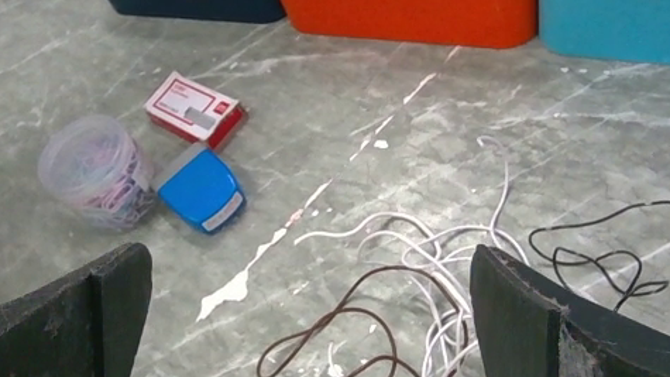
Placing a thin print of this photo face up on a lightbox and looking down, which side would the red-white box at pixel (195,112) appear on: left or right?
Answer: Left
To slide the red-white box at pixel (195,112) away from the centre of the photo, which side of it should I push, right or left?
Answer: Right
